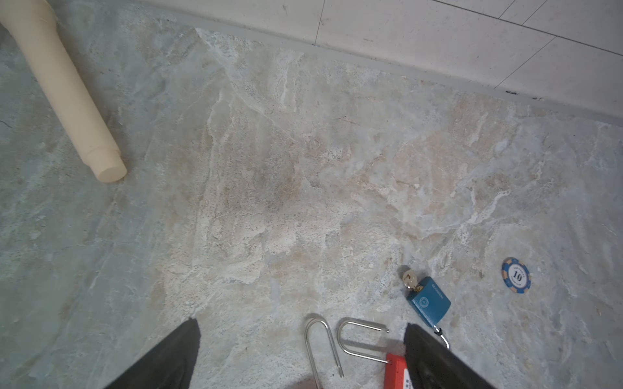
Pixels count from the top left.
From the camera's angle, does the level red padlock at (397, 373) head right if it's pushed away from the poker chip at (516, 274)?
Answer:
no
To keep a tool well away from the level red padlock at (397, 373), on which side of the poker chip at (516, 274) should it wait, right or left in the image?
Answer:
right
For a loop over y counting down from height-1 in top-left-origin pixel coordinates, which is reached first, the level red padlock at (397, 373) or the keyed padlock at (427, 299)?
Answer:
the level red padlock
